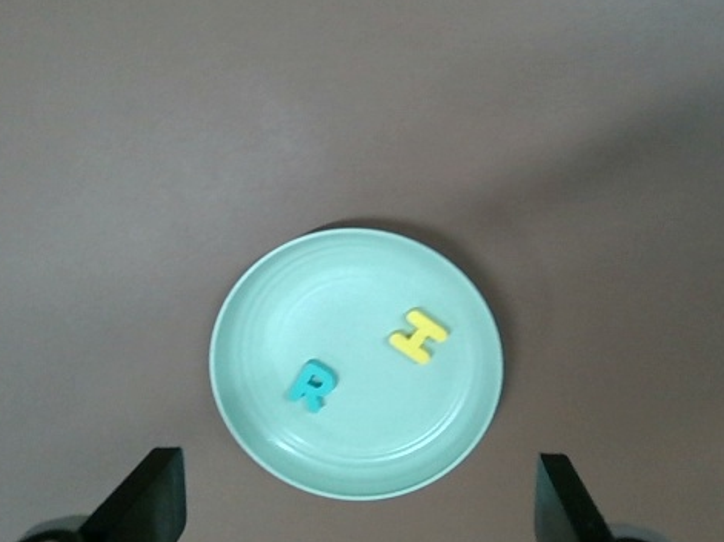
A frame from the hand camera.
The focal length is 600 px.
1. Please find the distance between the mint green plate near 325,298 and the gripper's fingertips. In millimetres, please. Roughly is fine.
approx. 260 mm
